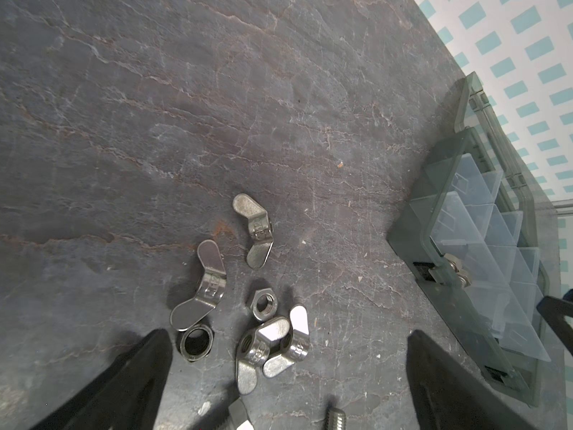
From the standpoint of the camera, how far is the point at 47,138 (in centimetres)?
13.7

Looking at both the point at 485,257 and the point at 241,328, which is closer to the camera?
the point at 241,328

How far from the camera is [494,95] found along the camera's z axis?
500 millimetres

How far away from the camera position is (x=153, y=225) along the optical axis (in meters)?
0.160

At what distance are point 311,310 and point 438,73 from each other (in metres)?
0.413

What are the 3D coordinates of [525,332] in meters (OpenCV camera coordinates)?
(0.321, 0.148, 0.327)

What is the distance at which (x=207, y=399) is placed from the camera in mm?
165

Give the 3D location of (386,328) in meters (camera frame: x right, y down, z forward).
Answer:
(0.107, 0.113, 0.261)

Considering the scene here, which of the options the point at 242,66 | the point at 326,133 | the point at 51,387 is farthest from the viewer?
the point at 326,133

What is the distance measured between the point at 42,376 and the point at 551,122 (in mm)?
830

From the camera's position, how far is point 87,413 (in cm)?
6.3

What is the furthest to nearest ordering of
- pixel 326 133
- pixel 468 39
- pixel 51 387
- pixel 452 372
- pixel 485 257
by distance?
pixel 468 39
pixel 485 257
pixel 326 133
pixel 51 387
pixel 452 372

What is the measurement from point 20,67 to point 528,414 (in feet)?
2.431

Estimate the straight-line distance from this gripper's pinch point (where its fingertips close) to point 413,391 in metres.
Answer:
0.049

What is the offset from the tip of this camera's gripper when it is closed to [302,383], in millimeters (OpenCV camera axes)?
(14, 82, 108)

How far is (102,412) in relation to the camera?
68mm

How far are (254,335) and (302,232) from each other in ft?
0.292

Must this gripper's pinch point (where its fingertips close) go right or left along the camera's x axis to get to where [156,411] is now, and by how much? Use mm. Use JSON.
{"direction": "left", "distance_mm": 49}

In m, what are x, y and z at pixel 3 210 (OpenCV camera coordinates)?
(-0.148, -0.002, 0.125)

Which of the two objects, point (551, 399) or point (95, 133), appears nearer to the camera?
point (95, 133)

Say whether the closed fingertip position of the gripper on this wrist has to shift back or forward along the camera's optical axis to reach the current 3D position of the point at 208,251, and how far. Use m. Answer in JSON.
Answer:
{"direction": "forward", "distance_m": 0.074}

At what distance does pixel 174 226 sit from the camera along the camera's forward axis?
0.545ft

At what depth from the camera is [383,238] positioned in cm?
27.4

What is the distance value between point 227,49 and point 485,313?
390 mm

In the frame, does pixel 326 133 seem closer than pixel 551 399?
Yes

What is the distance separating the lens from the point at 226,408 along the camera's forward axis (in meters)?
0.170

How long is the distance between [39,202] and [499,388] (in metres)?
0.528
